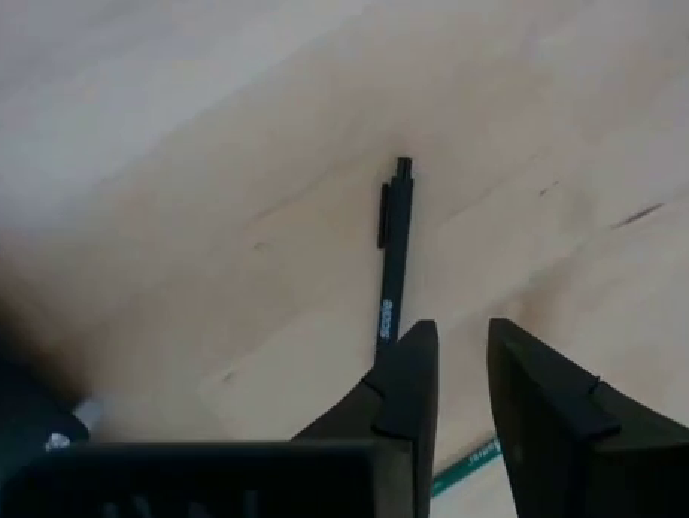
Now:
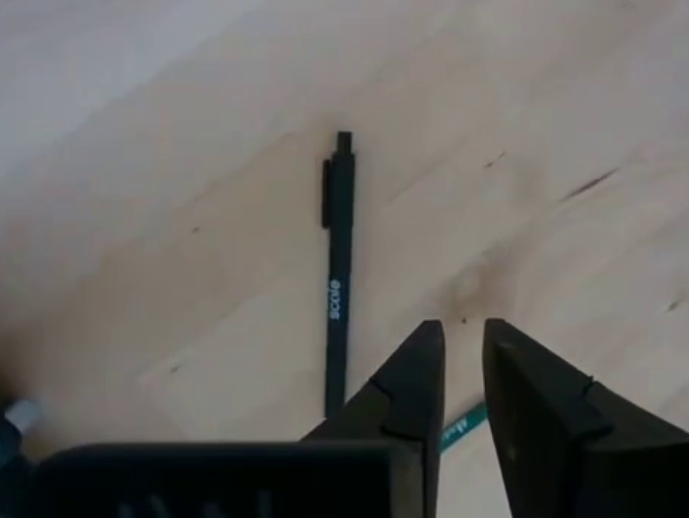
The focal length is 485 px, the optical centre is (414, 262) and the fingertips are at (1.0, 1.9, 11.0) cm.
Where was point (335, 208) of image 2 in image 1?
[391, 230]
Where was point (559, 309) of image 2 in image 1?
[603, 335]
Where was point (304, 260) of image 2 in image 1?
[359, 280]
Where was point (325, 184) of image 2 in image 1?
[383, 206]
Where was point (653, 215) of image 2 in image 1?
out of view
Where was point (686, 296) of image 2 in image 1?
out of view
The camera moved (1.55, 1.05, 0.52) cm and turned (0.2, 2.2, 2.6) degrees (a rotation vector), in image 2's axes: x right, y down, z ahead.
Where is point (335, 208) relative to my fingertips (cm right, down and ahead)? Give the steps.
Match in image 1: (391, 230)
Lens distortion: small
Without the rotation = (391, 230) rotated by (-0.2, -2.2, -2.6) degrees = (371, 233)
Shift in x = 371 - 335 = 36 px
Pixels from centre = 371 - 414 = -43 px
Depth = (focal length · move right - pixels from centre · move ahead) / shift = (485 · 1.55 - (-43) · 0.52) / 36 = (751.75 - (-22.36)) / 36 = 774.11 / 36 = 21.5 cm
Right of the camera = (x - centre x) · depth / focal length = (335 - 414) · 21.5 / 485 = -3.5 cm
Down from the camera = (y - centre y) · depth / focal length = (208 - 262) · 21.5 / 485 = -2.4 cm
From the fingertips = (right, down, depth) - fingertips = (-3.5, -2.4, 21.5) - (1.0, 1.9, 11.0) = (-4.5, -4.3, 10.5) cm
Would closing now pinch that exact spot? no
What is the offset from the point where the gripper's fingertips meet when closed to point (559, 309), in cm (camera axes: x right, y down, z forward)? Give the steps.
Match in image 1: (603, 335)
Lens distortion: small
Without the rotation = (603, 335) rotated by (-0.2, -2.2, -2.6) degrees = (585, 328)
Shift in x = 585 - 559 = 26 px
Pixels from centre = 585 - 414 = 171 px
Depth = (focal length · move right - pixels from centre · move ahead) / shift = (485 · 1.55 - 171 · 0.52) / 26 = (751.75 - 88.92) / 26 = 662.83 / 26 = 25.5 cm
Right of the camera = (x - centre x) · depth / focal length = (559 - 414) · 25.5 / 485 = 7.6 cm
Down from the camera = (y - centre y) · depth / focal length = (309 - 262) · 25.5 / 485 = 2.5 cm
From the fingertips = (right, down, depth) - fingertips = (7.6, 2.5, 25.5) - (1.0, 1.9, 11.0) = (6.6, 0.6, 14.5) cm
Would closing now pinch that exact spot? no
